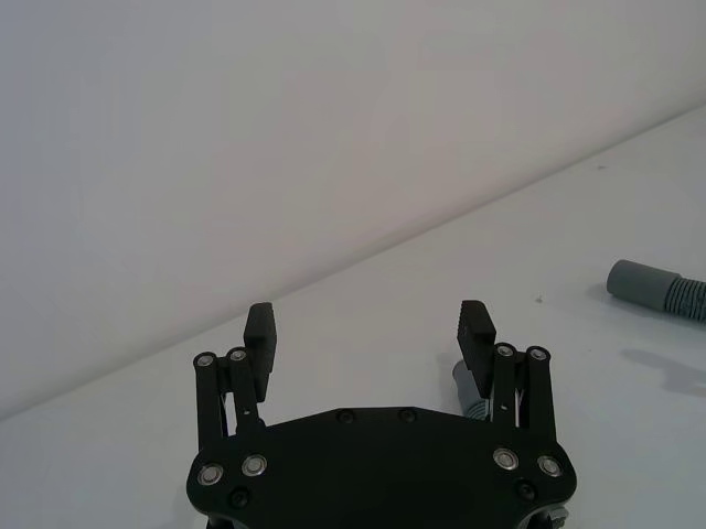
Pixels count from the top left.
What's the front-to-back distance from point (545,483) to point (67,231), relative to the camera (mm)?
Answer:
215
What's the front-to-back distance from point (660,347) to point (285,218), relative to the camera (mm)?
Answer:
102
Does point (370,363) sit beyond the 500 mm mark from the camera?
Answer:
no
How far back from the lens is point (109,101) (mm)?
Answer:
287
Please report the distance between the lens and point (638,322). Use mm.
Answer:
313
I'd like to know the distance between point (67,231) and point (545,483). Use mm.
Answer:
334
